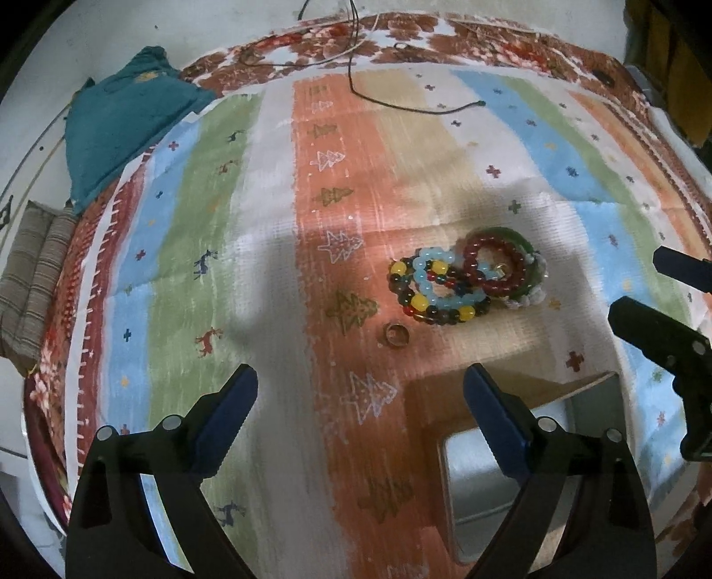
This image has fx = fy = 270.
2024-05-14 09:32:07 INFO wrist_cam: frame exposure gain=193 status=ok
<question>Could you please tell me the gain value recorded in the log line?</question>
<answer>The gain value recorded in the log line is 193.</answer>
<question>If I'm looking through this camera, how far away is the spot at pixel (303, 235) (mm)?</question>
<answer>256 mm</answer>
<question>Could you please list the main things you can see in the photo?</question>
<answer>I can see several beaded bracelets, a small ring, a metal tray, a striped patterned cloth, a teal cushion, a dark cable and parts of black grippers.</answer>
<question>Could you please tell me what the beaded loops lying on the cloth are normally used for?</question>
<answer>Wearing as jewellery</answer>
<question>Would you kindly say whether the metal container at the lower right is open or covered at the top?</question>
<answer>The metal container is open at the top.</answer>
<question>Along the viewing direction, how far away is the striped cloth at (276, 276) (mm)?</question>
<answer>240 mm</answer>
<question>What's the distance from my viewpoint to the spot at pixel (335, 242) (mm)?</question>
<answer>252 mm</answer>
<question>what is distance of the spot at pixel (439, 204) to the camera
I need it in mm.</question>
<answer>263 mm</answer>
